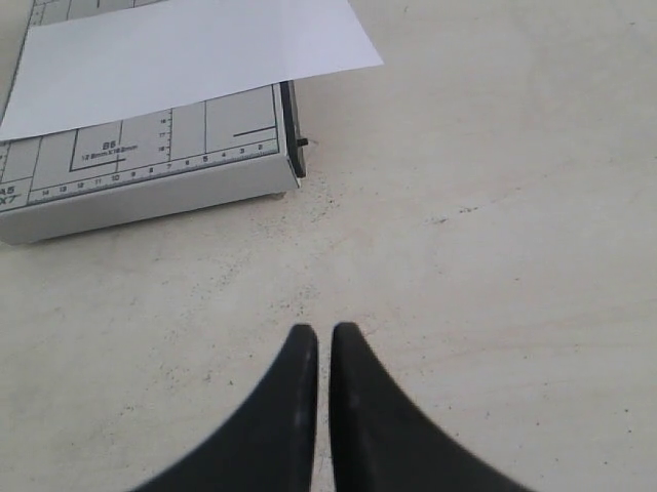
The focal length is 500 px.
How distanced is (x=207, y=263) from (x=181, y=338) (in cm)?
4.3

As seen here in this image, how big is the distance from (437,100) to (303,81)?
0.090 m

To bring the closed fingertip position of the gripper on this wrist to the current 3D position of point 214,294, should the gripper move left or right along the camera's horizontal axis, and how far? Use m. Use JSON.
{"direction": "left", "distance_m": 0.059}

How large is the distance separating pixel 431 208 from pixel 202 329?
0.445 feet

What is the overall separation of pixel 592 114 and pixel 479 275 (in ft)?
0.383

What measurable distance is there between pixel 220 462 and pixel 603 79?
306 mm

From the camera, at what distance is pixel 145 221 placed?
0.303m

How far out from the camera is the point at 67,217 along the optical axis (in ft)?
0.936

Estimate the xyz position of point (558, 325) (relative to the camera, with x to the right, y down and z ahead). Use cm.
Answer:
(10.4, 4.6, 22.9)

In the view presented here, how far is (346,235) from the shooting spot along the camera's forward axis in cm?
27.3

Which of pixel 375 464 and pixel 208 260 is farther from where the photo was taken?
pixel 208 260

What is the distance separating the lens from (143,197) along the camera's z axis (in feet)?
0.905

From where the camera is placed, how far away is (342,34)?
308mm

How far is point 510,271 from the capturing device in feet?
0.806

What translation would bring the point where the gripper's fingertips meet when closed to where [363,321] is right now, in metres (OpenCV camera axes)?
(0.019, 0.016, 0.127)

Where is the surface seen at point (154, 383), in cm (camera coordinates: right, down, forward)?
(-8.5, 7.9, 25.2)

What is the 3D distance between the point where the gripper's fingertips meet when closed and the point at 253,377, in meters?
0.135

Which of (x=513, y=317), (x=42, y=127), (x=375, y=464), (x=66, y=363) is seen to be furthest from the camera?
(x=42, y=127)

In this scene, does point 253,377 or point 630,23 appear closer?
point 253,377

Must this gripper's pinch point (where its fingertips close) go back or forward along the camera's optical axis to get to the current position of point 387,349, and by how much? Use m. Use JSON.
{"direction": "forward", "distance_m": 0.118}

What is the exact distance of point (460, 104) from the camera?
11.91 inches

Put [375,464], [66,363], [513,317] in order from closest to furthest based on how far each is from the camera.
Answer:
1. [375,464]
2. [513,317]
3. [66,363]

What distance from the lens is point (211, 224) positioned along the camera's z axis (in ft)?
0.961

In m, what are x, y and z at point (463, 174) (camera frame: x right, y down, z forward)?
(0.075, -0.027, 0.277)

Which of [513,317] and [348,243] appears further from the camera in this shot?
[348,243]

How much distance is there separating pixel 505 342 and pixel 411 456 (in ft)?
0.585

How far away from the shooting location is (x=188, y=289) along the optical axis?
275 millimetres
